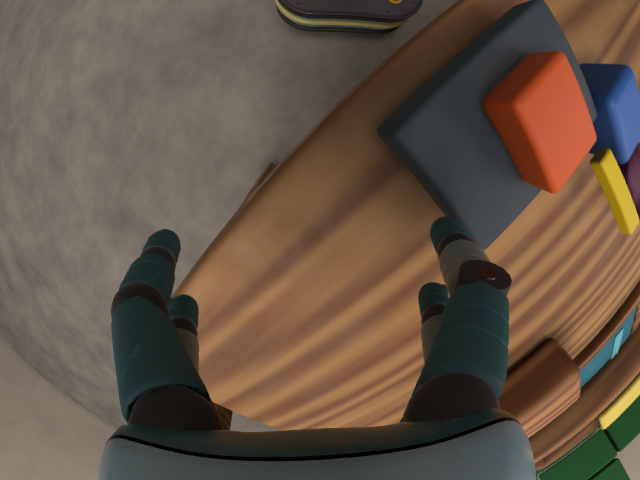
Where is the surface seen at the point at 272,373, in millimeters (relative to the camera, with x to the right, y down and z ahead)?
(-45, 125, 234)

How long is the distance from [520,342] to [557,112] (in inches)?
11.40

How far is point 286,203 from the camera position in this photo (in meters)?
0.166

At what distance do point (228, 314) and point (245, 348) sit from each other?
0.040 meters

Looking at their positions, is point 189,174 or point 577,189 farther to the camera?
point 189,174

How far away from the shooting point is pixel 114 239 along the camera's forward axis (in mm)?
1047

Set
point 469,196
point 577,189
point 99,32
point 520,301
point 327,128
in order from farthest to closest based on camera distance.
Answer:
point 99,32 > point 520,301 > point 577,189 > point 327,128 > point 469,196

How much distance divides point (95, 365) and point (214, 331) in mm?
2242

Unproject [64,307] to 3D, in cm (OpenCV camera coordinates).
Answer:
(-167.8, 44.3, 120.6)

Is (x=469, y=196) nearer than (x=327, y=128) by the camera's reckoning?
Yes

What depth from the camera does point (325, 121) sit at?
0.149m

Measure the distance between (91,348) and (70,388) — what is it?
1176 millimetres

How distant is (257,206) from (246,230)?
0.018m

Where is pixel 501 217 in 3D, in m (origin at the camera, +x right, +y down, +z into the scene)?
(0.101, -0.013, 0.129)

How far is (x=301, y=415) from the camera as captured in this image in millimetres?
273

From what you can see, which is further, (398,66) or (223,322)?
(223,322)

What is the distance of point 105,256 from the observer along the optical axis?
108.0cm

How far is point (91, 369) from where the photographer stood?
1.478m

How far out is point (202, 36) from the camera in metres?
0.738

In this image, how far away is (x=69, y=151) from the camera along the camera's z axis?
2.757ft

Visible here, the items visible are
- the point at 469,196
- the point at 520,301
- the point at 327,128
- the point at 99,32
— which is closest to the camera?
the point at 469,196

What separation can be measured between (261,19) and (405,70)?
942 millimetres

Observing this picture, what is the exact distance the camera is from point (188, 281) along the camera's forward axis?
188 mm
